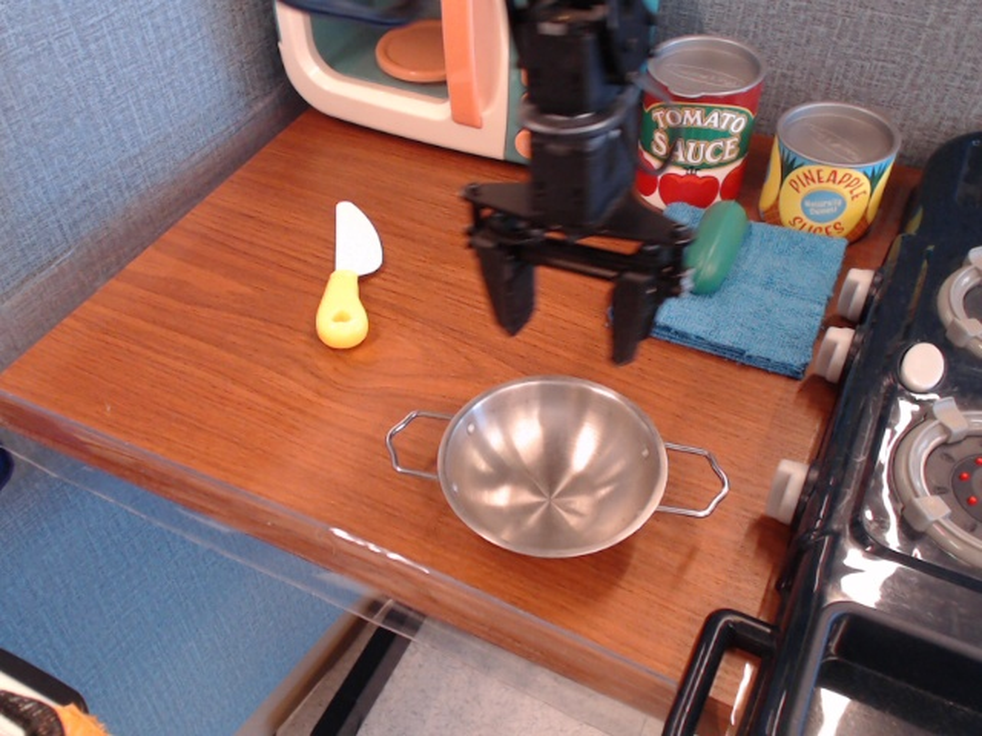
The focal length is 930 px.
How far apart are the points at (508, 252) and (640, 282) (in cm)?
6.3
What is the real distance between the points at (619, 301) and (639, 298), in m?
0.009
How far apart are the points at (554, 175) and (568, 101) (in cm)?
3.1
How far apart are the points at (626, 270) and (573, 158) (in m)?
0.049
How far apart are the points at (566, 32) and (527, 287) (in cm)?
12.9
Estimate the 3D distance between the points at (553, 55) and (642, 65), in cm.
3.8
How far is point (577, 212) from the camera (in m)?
0.368
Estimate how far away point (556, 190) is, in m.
0.367
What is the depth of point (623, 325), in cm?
38.5
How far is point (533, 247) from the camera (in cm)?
39.9
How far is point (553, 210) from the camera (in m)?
0.374
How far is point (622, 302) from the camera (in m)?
0.378
